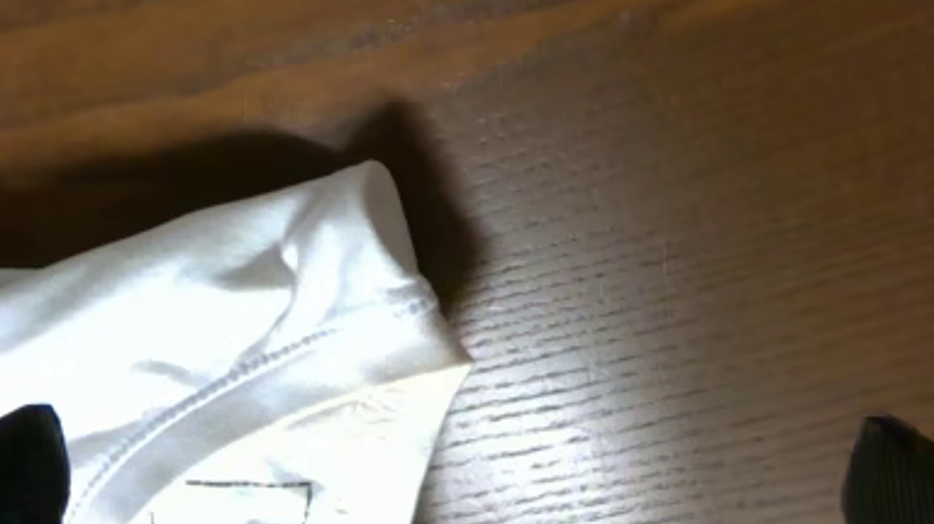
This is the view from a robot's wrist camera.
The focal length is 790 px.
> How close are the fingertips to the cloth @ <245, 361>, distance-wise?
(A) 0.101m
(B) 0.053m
A
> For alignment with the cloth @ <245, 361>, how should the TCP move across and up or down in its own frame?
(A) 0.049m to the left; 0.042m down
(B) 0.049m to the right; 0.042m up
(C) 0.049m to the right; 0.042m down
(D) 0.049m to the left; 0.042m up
A
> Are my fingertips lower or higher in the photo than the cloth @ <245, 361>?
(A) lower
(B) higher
A
